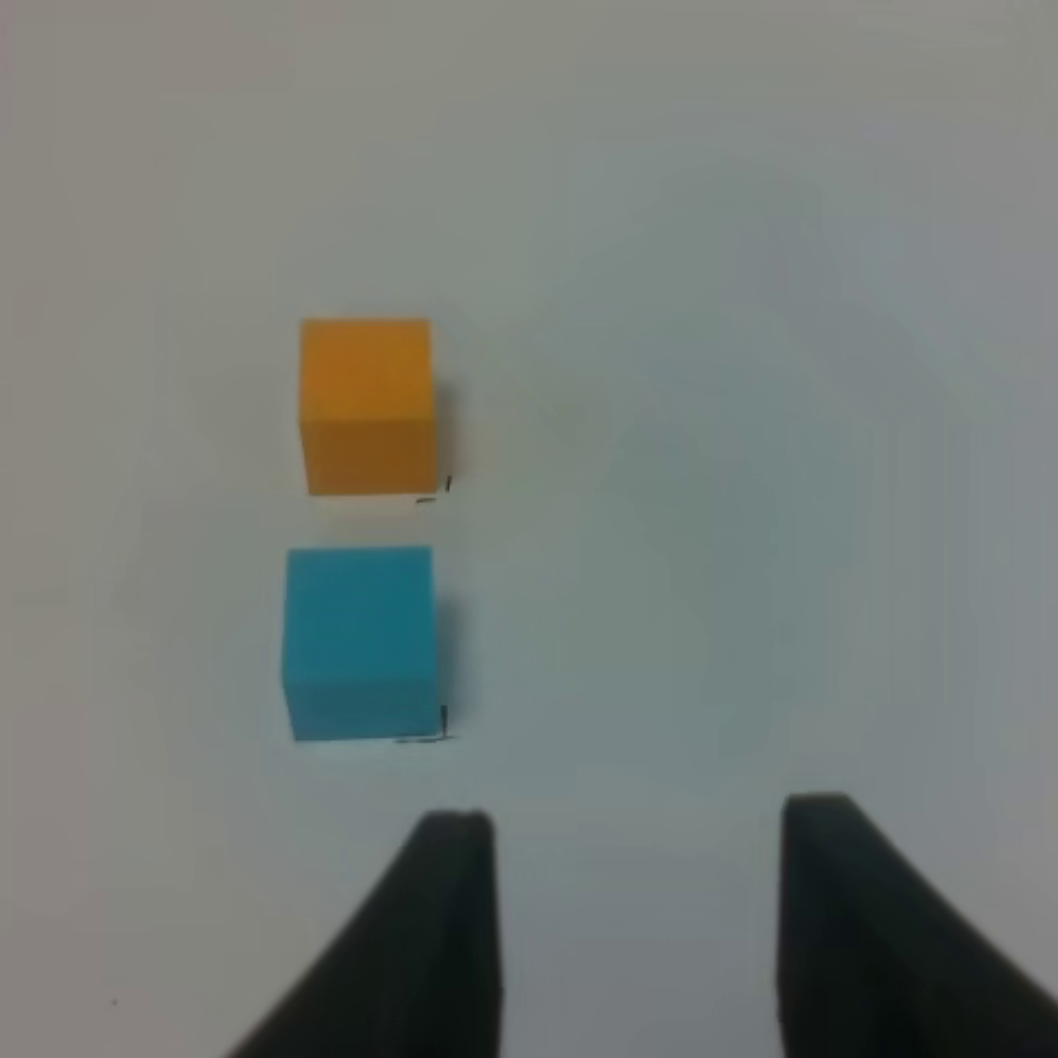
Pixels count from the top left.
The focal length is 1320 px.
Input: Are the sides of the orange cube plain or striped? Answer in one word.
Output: Plain
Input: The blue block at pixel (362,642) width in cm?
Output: 4.1 cm
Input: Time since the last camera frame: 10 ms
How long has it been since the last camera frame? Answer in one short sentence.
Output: It has been 10 ms since the last camera frame.
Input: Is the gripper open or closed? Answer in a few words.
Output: The gripper is open.
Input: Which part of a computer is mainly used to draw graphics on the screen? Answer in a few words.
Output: The graphics card, or GPU
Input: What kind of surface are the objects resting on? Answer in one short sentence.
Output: They are resting on a smooth, pale grey or white surface.
